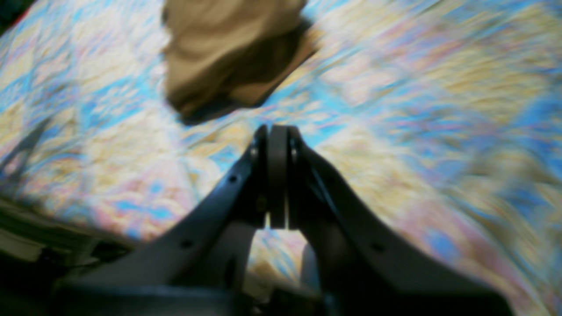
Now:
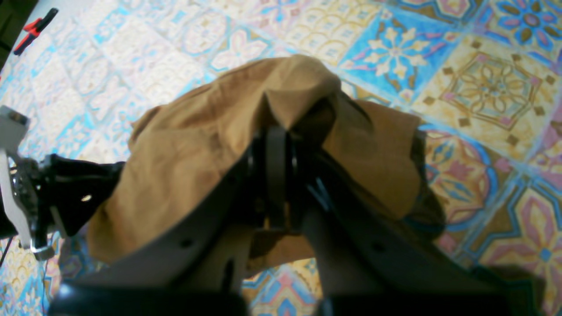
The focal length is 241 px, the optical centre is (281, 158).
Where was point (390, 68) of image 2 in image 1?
out of view
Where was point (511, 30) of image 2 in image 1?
out of view
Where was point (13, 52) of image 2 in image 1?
out of view
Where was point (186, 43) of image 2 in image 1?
out of view
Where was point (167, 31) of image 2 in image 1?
out of view
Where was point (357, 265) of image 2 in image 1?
on the gripper
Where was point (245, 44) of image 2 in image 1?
out of view
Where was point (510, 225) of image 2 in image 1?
out of view
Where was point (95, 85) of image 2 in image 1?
out of view
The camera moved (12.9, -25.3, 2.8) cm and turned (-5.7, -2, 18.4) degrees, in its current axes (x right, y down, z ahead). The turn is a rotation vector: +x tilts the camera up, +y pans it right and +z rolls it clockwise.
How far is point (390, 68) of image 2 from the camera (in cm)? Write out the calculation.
Match in image 1: out of view, so can't triangulate
Depth by eye ≈ 23.3 cm
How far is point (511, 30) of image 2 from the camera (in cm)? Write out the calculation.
Match in image 1: out of view, so can't triangulate
Depth by eye ≈ 20.7 cm
